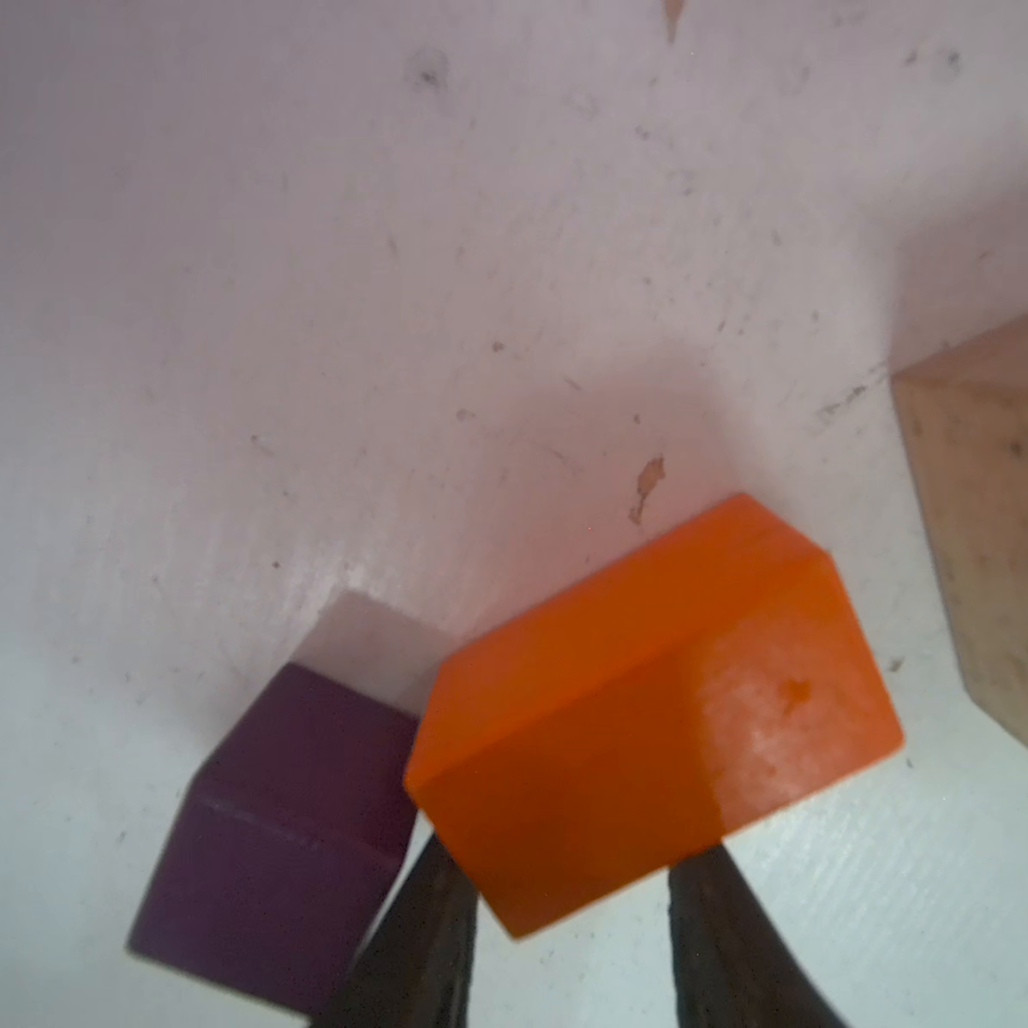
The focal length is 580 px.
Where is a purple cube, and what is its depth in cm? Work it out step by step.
Position in the image: (283, 836)
Opposite edges: (186, 796), (393, 882)
Apparent size = sqrt((393 - 186)^2 + (882 - 796)^2) = 224 px
Real size: about 2.8 cm
Distance = focal length * real size / apparent size = 580 * 2.8 / 224 = 7.2 cm
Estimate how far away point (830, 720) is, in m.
0.071
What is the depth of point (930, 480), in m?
0.090
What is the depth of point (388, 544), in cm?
9.5
